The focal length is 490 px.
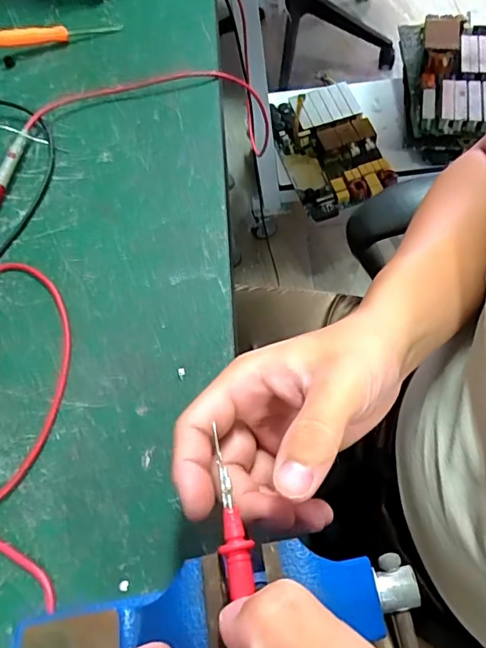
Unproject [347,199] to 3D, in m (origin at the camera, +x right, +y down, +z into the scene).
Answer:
(0.233, -0.267, 1.033)

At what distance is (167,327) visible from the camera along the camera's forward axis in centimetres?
33.2

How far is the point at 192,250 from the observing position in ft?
1.17

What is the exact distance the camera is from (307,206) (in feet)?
3.44

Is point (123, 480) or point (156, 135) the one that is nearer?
point (123, 480)

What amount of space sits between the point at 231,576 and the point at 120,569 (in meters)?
0.12

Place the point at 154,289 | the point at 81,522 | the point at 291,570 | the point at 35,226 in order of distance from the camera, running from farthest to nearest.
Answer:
the point at 35,226 → the point at 154,289 → the point at 81,522 → the point at 291,570

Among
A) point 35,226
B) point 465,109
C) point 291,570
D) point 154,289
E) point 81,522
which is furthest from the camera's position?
point 465,109

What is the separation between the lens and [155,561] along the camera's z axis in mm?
268

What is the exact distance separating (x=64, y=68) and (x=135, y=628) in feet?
1.49

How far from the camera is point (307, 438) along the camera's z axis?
200 millimetres

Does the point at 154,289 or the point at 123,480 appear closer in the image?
the point at 123,480

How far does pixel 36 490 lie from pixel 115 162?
252 millimetres

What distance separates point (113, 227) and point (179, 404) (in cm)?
15.0

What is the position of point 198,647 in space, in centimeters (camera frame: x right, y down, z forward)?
(-1.4, 11.3, 16.9)

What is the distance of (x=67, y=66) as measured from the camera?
0.46 meters

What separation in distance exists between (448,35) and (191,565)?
45.68 inches

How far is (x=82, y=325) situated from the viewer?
0.34 metres

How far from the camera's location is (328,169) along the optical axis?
1111mm

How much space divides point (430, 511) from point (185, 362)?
0.656 ft

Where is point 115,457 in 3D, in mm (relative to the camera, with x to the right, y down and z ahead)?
(-74, 80, 299)

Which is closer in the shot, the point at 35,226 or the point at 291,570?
the point at 291,570

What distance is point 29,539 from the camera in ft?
0.94
